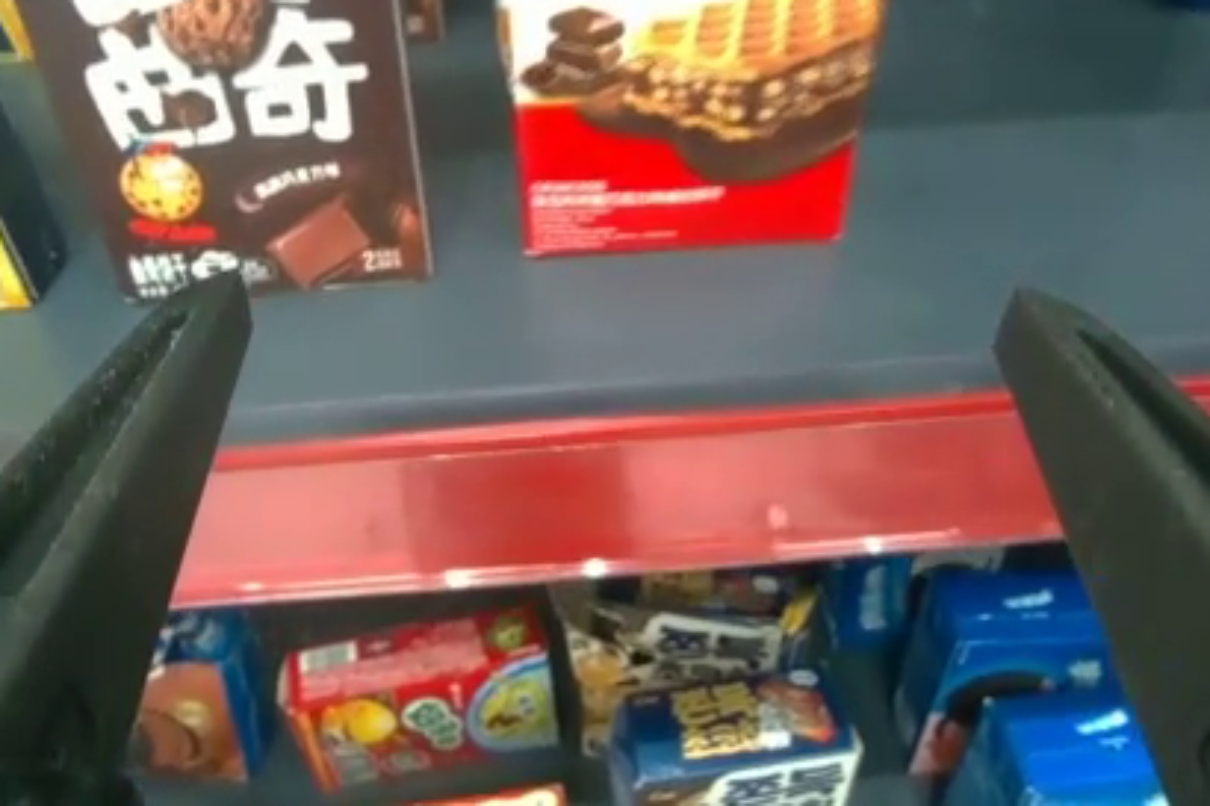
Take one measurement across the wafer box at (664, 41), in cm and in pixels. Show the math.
True span ≈ 10.1 cm
Edges: (503, 41), (880, 41)
Span in pixels = 880 − 503 = 377 px
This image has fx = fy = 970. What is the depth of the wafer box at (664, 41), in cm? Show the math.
Depth = focal length × true span / span in pixels = 970 × 10.1 / 377 = 26.0 cm
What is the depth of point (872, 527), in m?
0.251
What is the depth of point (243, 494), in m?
0.242
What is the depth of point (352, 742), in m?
0.577
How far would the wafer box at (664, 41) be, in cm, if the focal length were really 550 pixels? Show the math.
Depth = focal length × true span / span in pixels = 550 × 10.1 / 377 = 14.7 cm
